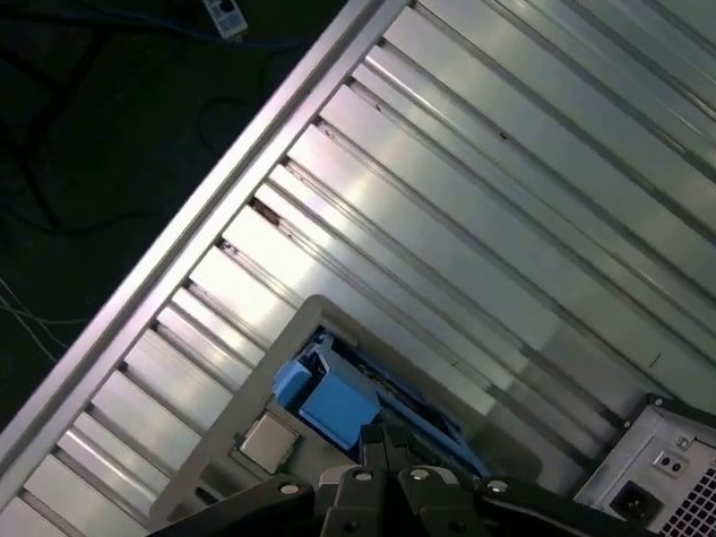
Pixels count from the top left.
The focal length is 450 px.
### Need the farther of the blue caddy seen at (336, 405) and the point at (220, 103) from the camera.
The point at (220, 103).

### ok so the point at (391, 460) and the point at (222, 363), which one is further away from the camera in this shot
The point at (222, 363).

### Identify the one closer to the camera: the point at (94, 100) or the point at (455, 379).
The point at (455, 379).

